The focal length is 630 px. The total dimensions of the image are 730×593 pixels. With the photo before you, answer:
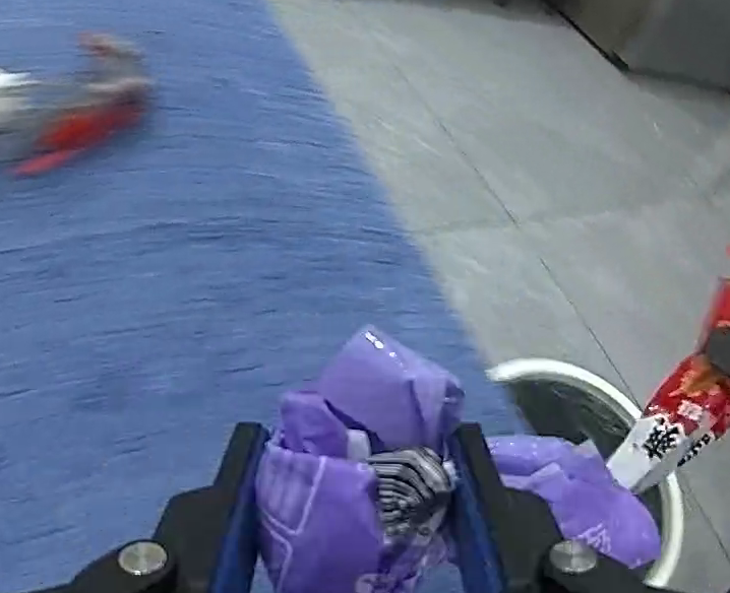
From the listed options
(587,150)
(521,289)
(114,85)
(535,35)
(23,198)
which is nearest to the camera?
(23,198)

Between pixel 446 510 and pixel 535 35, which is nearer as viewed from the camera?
pixel 446 510

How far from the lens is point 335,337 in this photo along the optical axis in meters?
0.243

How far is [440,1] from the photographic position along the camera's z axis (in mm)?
1688

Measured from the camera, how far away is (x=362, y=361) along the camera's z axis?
11.6cm

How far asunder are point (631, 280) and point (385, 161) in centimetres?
53.3

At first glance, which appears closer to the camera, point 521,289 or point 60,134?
point 60,134

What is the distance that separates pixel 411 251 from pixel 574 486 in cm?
18.0

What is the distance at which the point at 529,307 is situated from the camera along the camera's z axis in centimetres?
99.6

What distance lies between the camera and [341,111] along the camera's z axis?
1165 millimetres

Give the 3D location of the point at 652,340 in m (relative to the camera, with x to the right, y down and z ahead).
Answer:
(0.528, 0.084, 1.061)

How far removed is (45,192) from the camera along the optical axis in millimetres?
234

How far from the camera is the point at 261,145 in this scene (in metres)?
0.296

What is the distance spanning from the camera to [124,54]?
0.917 ft

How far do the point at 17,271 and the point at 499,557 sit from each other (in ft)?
0.664

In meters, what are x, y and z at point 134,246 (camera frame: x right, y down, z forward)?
(-0.091, -0.020, 0.235)

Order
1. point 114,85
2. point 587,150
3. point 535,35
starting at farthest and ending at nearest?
point 535,35, point 587,150, point 114,85

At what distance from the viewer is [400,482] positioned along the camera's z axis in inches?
3.94

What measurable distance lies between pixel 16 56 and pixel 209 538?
0.994 feet

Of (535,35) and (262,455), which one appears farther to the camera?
(535,35)

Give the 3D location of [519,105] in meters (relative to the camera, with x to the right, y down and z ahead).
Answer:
(0.376, -0.464, 1.436)

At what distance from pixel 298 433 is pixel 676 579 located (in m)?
0.891

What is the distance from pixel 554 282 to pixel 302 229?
2.833 feet
